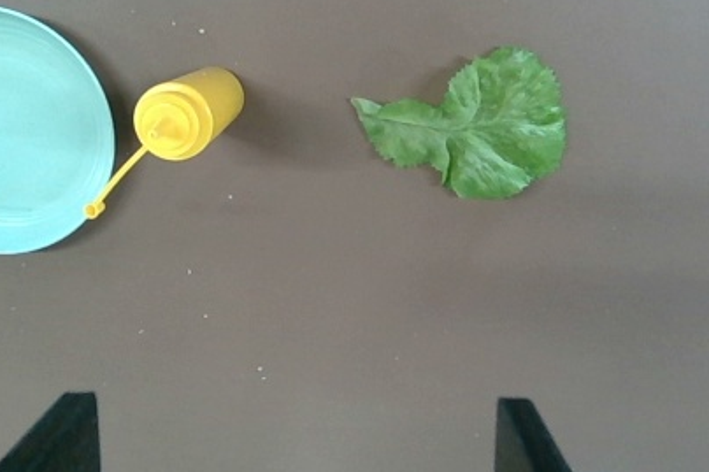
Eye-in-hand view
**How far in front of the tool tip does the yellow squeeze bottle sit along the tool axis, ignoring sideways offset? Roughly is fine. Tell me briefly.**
Still 242 mm.

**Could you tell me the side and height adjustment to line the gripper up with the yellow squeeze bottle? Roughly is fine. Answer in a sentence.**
The offset is 81 mm to the left and 64 mm up.

